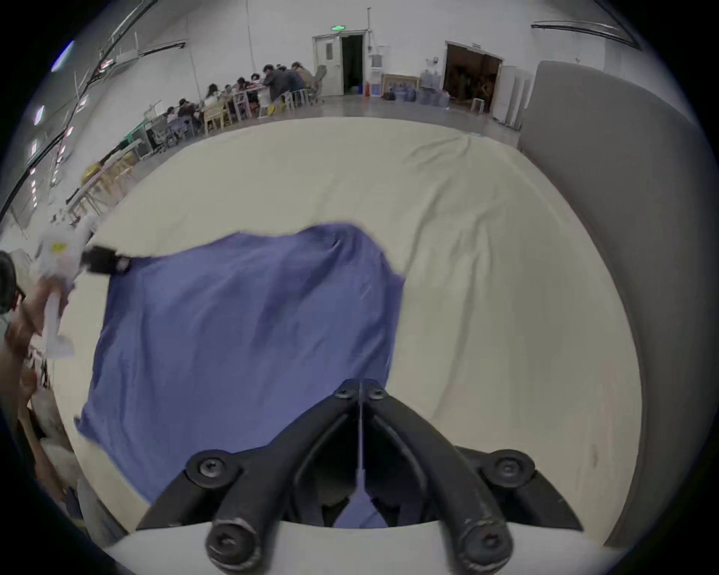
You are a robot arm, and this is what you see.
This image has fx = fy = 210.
Tell me which of the point at (323, 169) and the point at (458, 297) sits nearer to the lens. Tell me briefly. The point at (458, 297), by the look of it.
From this vantage point, how far off is the point at (252, 239)? Measure in centimeters. Round it. Tell me briefly. I'd say 30 cm.
Quick check: how far is the point at (458, 297) from the point at (307, 123)? Measure in centimeters. Round it. Tell me briefly. Looks like 93 cm.
Give me the range from the camera to the point at (307, 123). Measure in centimeters. Round it. Tell me briefly. Somewhere near 72 cm.
camera to the point at (430, 199) distance pls
Measure in centimeters. Round it. Tell me briefly. I'd estimate 35 cm.
Checking: how far is the point at (372, 221) from the point at (323, 169)? Measure in centimeters. Round it. Tell me briefly. Estimated: 22 cm.
How far is the point at (387, 215) from me, looking through this camera? Measure in centimeters. Round it. Tell me briefly. The camera is 33 cm from the point at (387, 215).
Depth of the point at (372, 221) from the viewer? Measure in centimeters. Round it. Tell me briefly. 32 cm, roughly.
